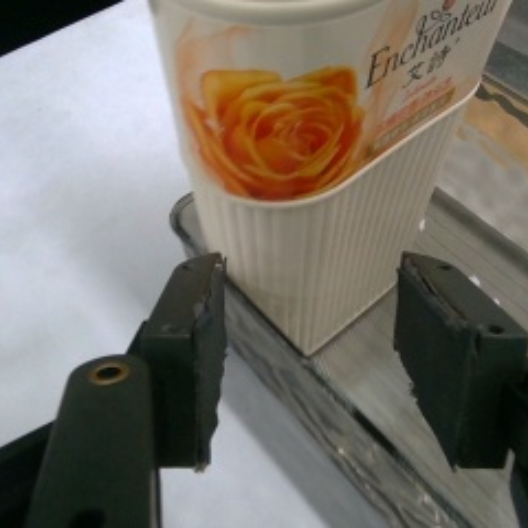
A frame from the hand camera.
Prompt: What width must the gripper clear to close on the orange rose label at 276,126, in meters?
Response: About 0.038 m.

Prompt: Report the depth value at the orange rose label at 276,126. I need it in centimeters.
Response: About 9.9 cm.

